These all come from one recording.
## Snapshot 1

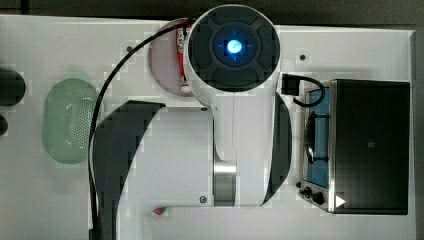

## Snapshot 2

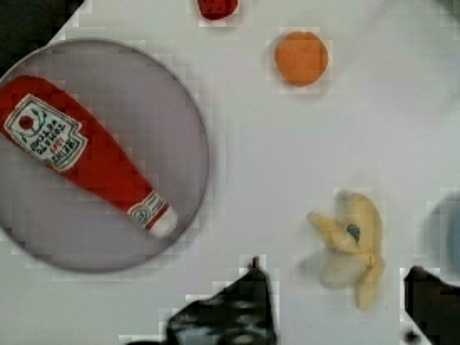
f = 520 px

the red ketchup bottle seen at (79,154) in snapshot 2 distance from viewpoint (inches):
20.7
